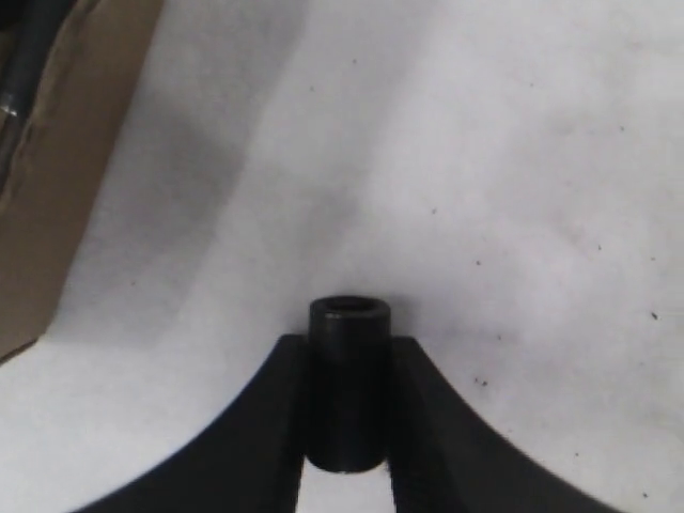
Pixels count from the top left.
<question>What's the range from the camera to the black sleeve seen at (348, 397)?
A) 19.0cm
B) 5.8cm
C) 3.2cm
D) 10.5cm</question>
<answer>D) 10.5cm</answer>
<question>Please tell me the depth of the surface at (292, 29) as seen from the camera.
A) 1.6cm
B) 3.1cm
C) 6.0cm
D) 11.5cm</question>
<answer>D) 11.5cm</answer>
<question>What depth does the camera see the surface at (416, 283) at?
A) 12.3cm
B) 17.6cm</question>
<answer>A) 12.3cm</answer>
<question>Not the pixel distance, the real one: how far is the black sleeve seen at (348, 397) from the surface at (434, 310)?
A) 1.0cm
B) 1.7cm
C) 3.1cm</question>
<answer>C) 3.1cm</answer>
